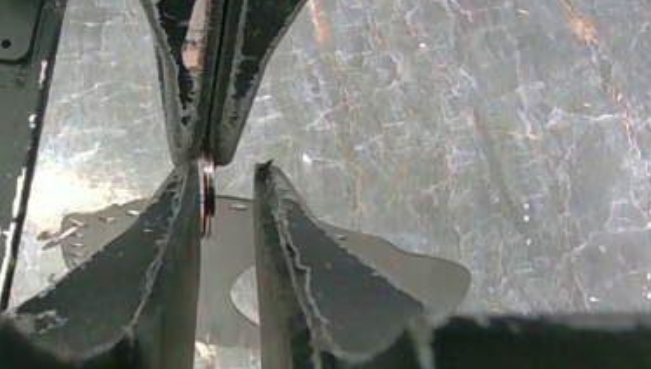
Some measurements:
<question>Length of the straight line joining point (x=261, y=26) and point (x=230, y=195) (centimetres)? Tell me briefly.</question>
<answer>The distance of point (x=261, y=26) from point (x=230, y=195) is about 32.6 centimetres.</answer>
<question>Guess how far point (x=312, y=281) is from the lens. (Unit: centimetres) Tell me briefly.</question>
<answer>In this image, the depth of point (x=312, y=281) is roughly 9.0 centimetres.</answer>
<question>How far does the camera sit from point (x=549, y=77) (centimetres)? Tell me briefly.</question>
<answer>Point (x=549, y=77) sits 48.4 centimetres from the camera.</answer>
<question>Which has the larger depth value, point (x=261, y=26) or point (x=120, y=47)? Tell me briefly.</question>
<answer>Of point (x=261, y=26) and point (x=120, y=47), the more remote from the camera is point (x=120, y=47).</answer>
<question>Please determine how far apart point (x=563, y=157) and point (x=312, y=281) are. (Unit: centimetres) Tell me briefly.</question>
<answer>distance from point (x=563, y=157) to point (x=312, y=281) is roughly 40.8 centimetres</answer>
